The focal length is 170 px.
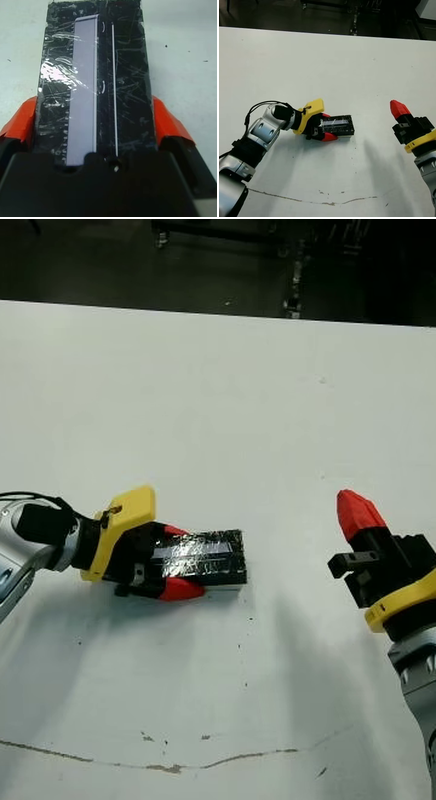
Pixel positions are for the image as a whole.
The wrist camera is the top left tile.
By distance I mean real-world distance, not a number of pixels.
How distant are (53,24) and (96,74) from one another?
4.9 centimetres

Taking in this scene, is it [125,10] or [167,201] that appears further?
[125,10]

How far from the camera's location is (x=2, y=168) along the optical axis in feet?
0.22

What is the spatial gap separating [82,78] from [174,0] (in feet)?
0.48

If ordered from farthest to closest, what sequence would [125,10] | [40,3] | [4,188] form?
[40,3], [125,10], [4,188]

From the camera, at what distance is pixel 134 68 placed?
10.6cm

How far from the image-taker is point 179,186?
52 millimetres

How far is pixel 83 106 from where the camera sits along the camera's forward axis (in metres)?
0.10

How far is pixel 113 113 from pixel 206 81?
0.09 metres

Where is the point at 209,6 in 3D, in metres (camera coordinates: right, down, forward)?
(0.099, -0.101, 0.183)

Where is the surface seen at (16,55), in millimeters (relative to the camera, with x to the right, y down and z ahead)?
(-79, -46, 144)

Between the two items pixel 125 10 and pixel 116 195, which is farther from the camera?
pixel 125 10

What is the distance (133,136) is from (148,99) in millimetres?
23

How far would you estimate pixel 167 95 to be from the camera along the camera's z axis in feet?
0.45

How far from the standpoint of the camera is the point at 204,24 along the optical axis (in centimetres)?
17.1

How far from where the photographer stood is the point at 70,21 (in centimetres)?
11.7

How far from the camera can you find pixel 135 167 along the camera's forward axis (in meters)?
0.06

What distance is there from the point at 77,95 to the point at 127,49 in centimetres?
4.3

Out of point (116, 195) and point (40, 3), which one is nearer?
point (116, 195)

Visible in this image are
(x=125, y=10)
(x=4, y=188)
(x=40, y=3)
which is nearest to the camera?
(x=4, y=188)

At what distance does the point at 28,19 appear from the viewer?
0.535 ft

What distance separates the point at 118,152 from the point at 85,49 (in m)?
0.07

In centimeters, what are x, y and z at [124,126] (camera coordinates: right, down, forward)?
(0.8, 0.9, 9.3)
